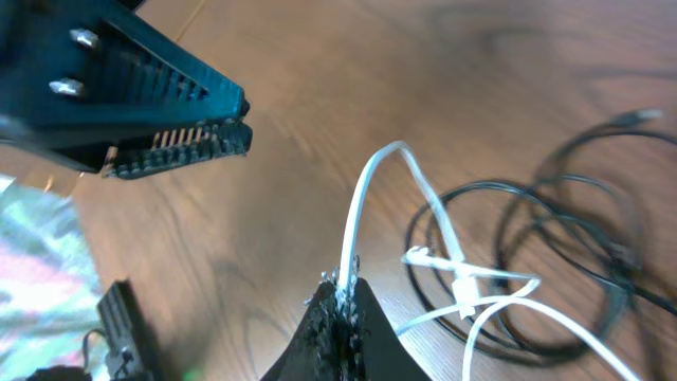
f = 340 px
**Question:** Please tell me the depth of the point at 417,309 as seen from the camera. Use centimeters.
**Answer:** 36.1 centimeters.

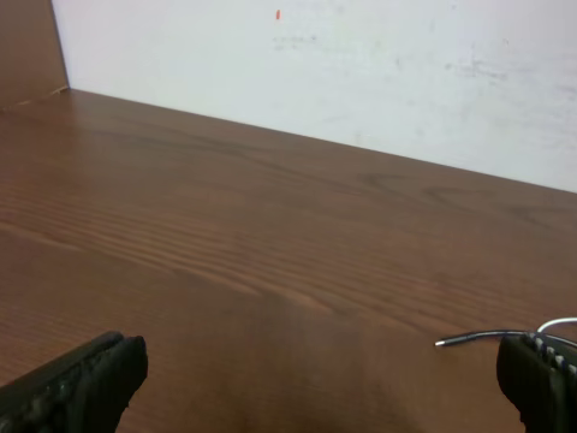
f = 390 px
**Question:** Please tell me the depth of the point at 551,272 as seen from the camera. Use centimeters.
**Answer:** 38.5 centimeters.

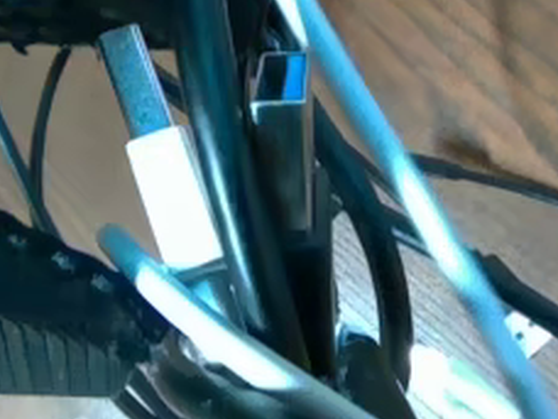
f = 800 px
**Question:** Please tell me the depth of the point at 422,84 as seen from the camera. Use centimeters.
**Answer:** 33.9 centimeters.

